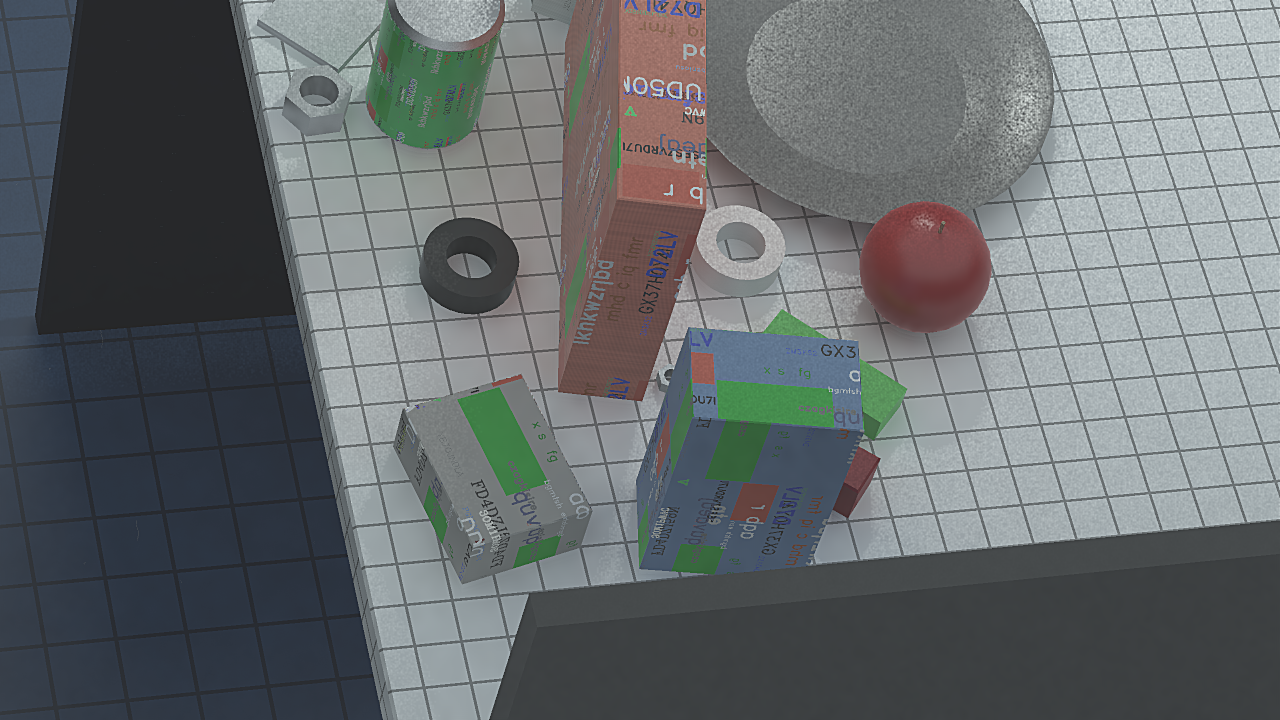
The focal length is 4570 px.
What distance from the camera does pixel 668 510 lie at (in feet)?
8.856

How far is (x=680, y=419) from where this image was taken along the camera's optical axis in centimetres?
265.5

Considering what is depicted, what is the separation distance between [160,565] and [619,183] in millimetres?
1189

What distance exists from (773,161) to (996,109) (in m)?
0.164

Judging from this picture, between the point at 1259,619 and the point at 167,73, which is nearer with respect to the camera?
the point at 1259,619

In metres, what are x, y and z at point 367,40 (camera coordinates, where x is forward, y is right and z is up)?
(2.939, -0.175, 0.206)

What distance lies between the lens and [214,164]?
12.139 ft

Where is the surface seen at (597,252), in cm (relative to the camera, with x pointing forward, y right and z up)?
(270.6, -2.5, 6.4)

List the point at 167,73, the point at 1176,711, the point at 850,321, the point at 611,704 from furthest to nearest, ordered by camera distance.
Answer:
the point at 167,73
the point at 850,321
the point at 1176,711
the point at 611,704

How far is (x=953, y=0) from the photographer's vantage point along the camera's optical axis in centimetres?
303.6

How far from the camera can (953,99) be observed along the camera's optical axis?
9.839 feet

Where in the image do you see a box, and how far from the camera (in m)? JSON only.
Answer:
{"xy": [628, 185], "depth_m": 2.655}

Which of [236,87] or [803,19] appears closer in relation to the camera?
[803,19]

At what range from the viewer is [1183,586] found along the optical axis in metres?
2.395

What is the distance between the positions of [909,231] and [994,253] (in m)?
0.114

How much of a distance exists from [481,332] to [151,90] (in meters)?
0.842

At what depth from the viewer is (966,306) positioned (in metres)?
2.852

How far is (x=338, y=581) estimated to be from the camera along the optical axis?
3.771m
